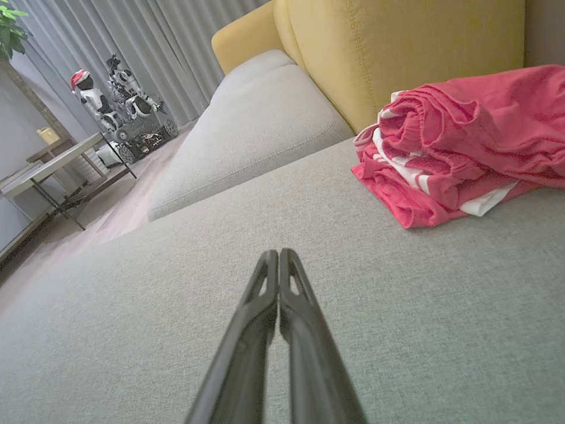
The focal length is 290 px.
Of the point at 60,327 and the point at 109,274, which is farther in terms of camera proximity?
the point at 109,274

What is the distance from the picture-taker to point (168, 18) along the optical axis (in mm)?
3229

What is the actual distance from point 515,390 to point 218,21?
3903 millimetres

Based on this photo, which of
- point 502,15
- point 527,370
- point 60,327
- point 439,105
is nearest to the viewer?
point 527,370

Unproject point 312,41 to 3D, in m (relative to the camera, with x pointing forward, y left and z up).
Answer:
(0.896, -0.087, 0.503)

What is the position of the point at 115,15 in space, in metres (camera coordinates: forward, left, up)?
(3.162, 1.791, 2.108)

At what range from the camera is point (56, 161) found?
194.8cm

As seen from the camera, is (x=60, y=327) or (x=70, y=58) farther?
(x=70, y=58)

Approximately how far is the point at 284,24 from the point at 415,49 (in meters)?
1.393

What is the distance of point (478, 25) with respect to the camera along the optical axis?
19.56 inches

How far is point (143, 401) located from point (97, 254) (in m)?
0.383

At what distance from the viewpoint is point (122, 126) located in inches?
127.16

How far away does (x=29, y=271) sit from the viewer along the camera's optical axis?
1824 millimetres

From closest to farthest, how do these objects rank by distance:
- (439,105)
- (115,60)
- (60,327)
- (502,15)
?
(439,105)
(60,327)
(502,15)
(115,60)

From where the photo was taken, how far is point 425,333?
0.183 meters

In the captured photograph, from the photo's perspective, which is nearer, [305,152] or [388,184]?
[388,184]

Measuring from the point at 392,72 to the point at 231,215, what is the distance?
0.391m

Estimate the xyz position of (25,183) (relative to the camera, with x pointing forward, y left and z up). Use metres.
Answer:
(1.824, 1.675, 0.189)

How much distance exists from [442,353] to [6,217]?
9.463ft

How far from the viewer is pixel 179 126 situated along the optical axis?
3.756 meters

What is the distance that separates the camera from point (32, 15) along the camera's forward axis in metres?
3.042

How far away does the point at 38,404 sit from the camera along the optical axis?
27.1 cm

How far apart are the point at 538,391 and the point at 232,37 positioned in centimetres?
301.6
